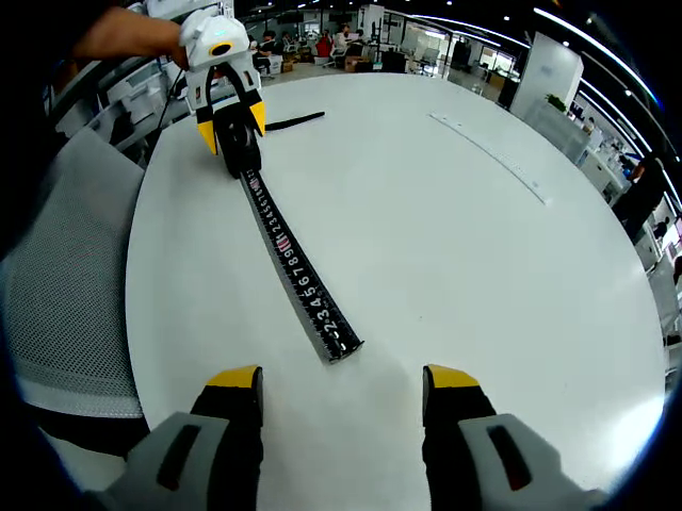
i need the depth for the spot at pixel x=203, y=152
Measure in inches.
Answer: around 11.4 inches
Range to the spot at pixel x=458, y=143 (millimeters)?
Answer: around 320 millimeters
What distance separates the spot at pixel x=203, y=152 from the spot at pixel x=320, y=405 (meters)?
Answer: around 0.392 meters
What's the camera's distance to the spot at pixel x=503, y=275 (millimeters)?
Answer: around 184 millimeters
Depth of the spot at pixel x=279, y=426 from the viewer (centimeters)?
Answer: around 11.8 centimeters
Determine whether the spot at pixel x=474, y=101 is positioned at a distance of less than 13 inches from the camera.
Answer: no
